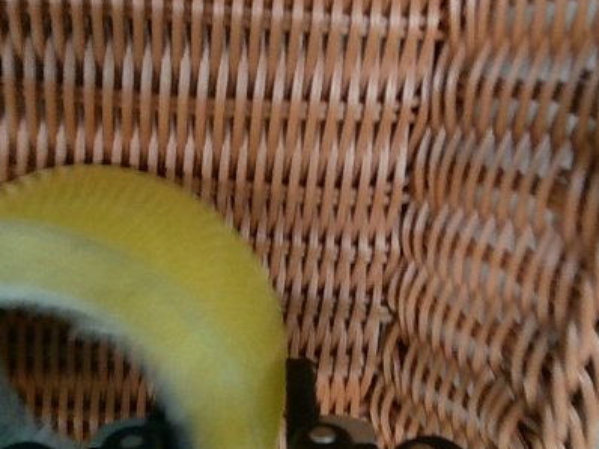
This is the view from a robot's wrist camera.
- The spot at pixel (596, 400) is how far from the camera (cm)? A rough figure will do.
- Its depth is about 14 centimeters.
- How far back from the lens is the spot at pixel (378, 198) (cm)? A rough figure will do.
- Looks like 17 centimeters.
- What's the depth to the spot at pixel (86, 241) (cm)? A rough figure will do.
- I'd say 11 centimeters.
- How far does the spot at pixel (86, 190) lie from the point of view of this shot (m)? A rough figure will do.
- Its depth is about 0.13 meters.
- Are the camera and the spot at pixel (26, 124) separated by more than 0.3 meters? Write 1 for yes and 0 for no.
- 0
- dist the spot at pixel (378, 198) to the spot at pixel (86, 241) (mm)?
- Around 91 millimeters, point to point.
